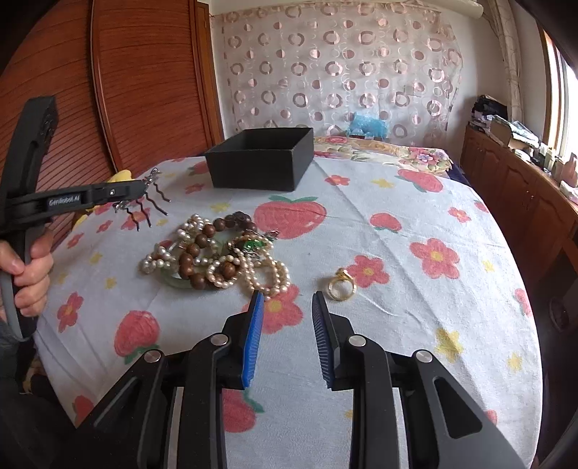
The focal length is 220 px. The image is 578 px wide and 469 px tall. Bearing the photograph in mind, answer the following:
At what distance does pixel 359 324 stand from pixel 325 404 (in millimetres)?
59

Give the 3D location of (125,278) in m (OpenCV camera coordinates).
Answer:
(-0.170, 0.037, 0.186)

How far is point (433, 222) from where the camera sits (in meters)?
0.214

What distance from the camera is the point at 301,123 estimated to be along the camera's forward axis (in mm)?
1943

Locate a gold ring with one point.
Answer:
[341,286]

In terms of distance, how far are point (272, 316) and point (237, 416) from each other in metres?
0.075

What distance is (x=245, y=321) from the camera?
3.57 inches

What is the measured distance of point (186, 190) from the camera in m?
0.320

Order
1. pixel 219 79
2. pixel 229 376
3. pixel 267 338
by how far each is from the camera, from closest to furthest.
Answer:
pixel 229 376 → pixel 267 338 → pixel 219 79

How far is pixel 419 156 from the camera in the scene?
3.533 feet

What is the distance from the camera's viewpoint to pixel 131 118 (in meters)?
0.708

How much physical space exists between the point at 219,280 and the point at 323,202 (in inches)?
5.96

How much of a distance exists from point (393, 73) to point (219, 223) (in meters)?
2.089

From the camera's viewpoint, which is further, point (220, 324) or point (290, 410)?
point (220, 324)

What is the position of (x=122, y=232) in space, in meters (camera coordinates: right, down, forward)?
(-0.235, -0.015, 0.252)

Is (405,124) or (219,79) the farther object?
(219,79)

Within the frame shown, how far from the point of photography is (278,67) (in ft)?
5.264

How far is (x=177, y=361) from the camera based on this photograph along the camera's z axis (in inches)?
2.68

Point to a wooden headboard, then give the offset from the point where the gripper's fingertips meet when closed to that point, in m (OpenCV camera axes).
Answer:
(126, 90), offset (-0.728, -0.725, 0.490)
